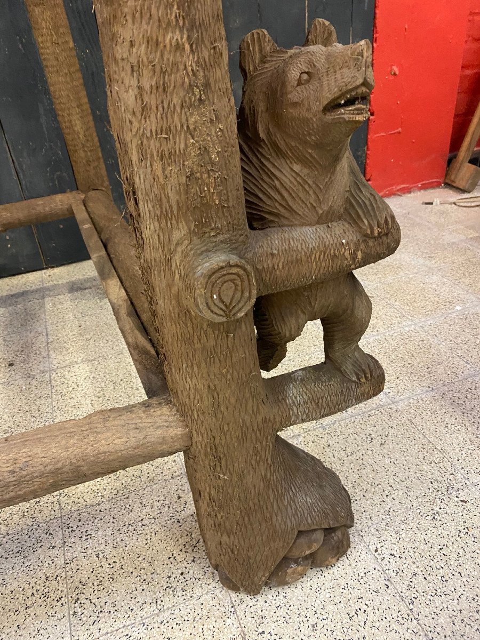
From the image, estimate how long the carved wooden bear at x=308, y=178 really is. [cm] close to 34.0 centimetres
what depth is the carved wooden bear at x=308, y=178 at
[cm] About 73.1 centimetres from the camera.
